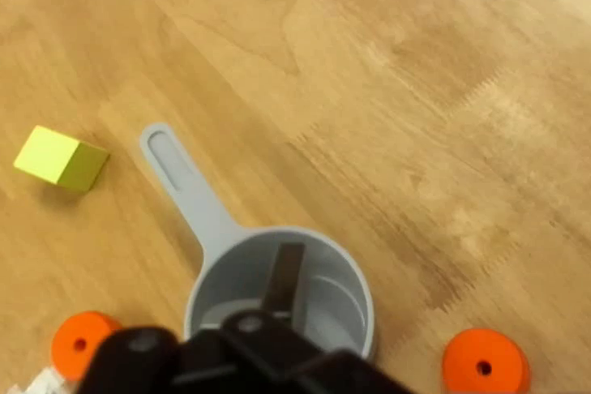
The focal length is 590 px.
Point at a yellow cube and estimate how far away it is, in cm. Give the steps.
Location: (59, 159)
Edges: (51, 182), (69, 137)
Size in the image = √((69 − 51)² + (182 − 137)²) = 48 px
True size ≈ 2.8 cm
Distance = focal length × true size ÷ size in the image = 590 × 2.8 ÷ 48 = 34.4 cm
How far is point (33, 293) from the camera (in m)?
0.35
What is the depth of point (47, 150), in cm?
34.8
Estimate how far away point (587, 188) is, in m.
0.31
